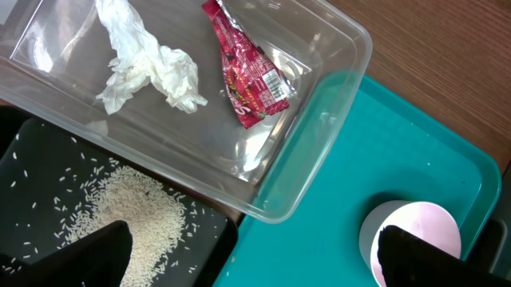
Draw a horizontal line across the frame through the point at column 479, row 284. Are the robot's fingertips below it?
No.

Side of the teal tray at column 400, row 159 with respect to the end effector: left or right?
Right.

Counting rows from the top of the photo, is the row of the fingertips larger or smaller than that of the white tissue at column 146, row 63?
Larger.

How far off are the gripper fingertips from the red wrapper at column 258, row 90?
21.1 cm.

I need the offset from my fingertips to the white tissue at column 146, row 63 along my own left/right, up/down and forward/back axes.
Left: 10.2 cm; up: 3.4 cm; forward: 18.0 cm.

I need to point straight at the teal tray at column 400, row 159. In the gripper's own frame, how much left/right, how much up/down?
Right: 19.5 cm; down: 9.9 cm.

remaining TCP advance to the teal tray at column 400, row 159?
23.4 cm.

